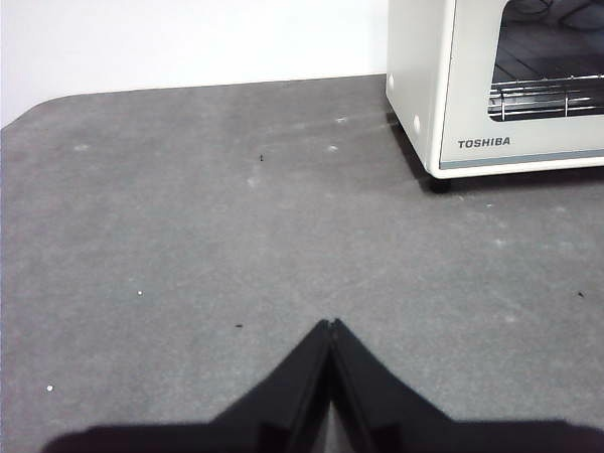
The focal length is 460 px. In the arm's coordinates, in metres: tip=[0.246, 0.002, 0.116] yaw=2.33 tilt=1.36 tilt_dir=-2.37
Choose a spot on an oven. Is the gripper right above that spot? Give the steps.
Oven: pixel (483, 92)
Spot straight below the gripper: below the picture
Gap right in the picture ≈ 0.110 m
Gap up in the picture ≈ 0.251 m
Picture right, in the arm's axes = (cos(yaw), sin(yaw)) = (cos(2.33), sin(2.33)) = (-0.688, 0.725)
Picture up, in the arm's axes = (-sin(yaw), cos(yaw)) = (-0.725, -0.688)
Move = gap right * picture right + gap up * picture up = 0.110 * (-0.688, 0.725) + 0.251 * (-0.725, -0.688) = (-0.258, -0.093) m
New position = tip + move = (0.246, 0.002) + (-0.258, -0.093) = (-0.012, -0.091) m
Distance to move = sqrt((-0.258)^2 + (-0.093)^2) = 0.274 m
Lined up (within 0.02 m)? 0.274 >= 0.02, so no
